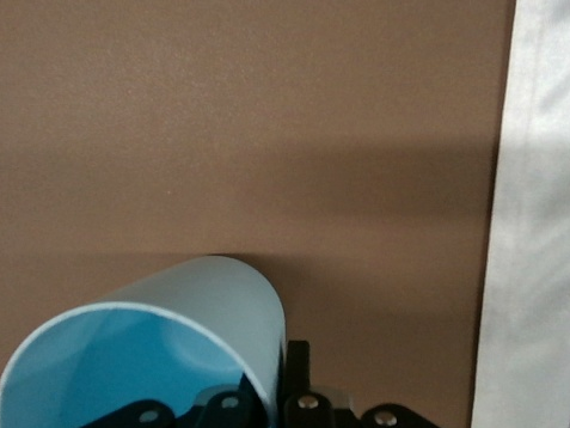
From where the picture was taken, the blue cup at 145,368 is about 18.8 cm away.
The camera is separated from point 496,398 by 19.3 cm.
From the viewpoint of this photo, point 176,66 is 18.7 cm away.
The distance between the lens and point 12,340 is 21.5 cm.
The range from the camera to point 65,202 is 20.1 cm.
